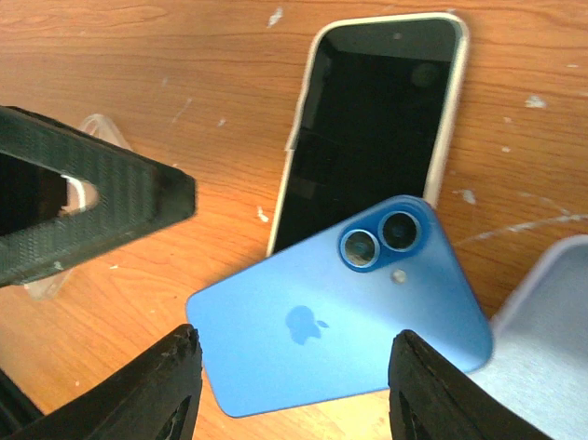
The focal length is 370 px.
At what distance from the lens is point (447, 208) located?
0.163 meters

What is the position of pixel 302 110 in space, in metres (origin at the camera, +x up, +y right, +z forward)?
(0.057, 0.004, 0.188)

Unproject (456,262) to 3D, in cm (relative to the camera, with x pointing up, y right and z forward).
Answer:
(-1.6, 5.9, 13.4)

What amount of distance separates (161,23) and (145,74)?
0.040 m

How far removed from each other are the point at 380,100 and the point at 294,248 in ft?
0.264

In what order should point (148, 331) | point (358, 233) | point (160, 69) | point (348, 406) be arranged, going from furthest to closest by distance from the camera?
point (160, 69) > point (148, 331) > point (348, 406) > point (358, 233)

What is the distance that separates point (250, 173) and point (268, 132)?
0.086 ft

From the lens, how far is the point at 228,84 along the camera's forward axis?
9.11 inches

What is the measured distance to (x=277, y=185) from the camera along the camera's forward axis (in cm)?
20.6

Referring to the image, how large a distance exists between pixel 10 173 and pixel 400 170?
0.505 ft

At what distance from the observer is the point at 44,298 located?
0.970 ft

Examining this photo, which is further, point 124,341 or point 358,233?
point 124,341

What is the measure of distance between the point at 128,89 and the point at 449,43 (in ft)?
0.761

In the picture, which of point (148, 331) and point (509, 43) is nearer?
point (509, 43)

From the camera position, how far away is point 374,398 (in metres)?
0.169

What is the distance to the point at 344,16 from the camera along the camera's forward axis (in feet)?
0.648

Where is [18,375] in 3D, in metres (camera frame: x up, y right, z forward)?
(-0.133, -0.236, 0.308)

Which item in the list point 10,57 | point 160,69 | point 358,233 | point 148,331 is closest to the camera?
point 358,233

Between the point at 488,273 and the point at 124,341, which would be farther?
the point at 124,341

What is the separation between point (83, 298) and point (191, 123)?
0.160 metres

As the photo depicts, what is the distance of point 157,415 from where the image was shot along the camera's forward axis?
72mm

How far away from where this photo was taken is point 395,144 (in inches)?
6.47

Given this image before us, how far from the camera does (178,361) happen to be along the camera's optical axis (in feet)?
0.261
